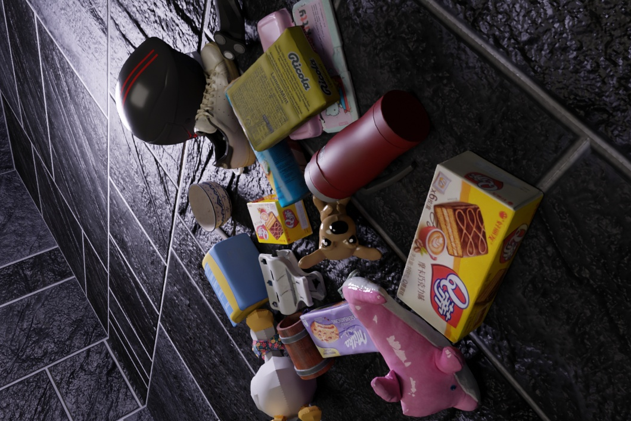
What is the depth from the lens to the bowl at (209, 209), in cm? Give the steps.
Edge pixels: (209, 181), (209, 231)
Real size across the line of sight: about 11.3 cm
Size in the image = 231 - 181 = 50 px
Focal length: about 550 px
Depth = focal length * real size / size in the image = 550 * 11.3 / 50 = 124.3 cm
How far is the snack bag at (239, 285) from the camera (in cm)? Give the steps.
Edge pixels: (220, 241), (256, 308)
Real size across the line of sight: about 17.4 cm
Size in the image = sqrt((256 - 220)^2 + (308 - 241)^2) = 76 px
Depth = focal length * real size / size in the image = 550 * 17.4 / 76 = 125.9 cm
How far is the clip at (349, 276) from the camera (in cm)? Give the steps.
Edge pixels: (358, 269), (339, 295)
Real size across the line of sight: about 5.6 cm
Size in the image = sqrt((358 - 339)^2 + (295 - 269)^2) = 32 px
Depth = focal length * real size / size in the image = 550 * 5.6 / 32 = 96.2 cm
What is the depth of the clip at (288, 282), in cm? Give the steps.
Edge pixels: (282, 249), (297, 312)
Real size across the line of sight: about 12.7 cm
Size in the image = sqrt((297 - 282)^2 + (312 - 249)^2) = 65 px
Depth = focal length * real size / size in the image = 550 * 12.7 / 65 = 107.5 cm
